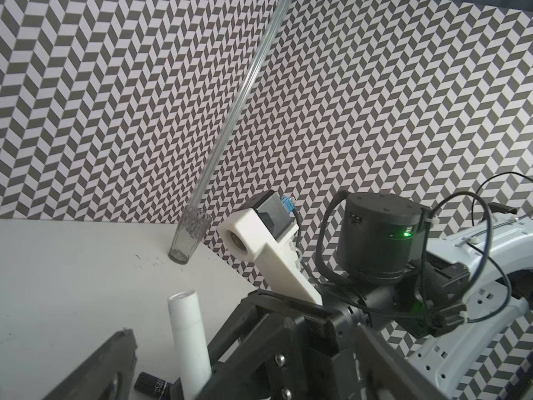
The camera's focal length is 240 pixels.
The white tube @ column 184, row 309 sits 0.064 meters from the gripper's fingertips.
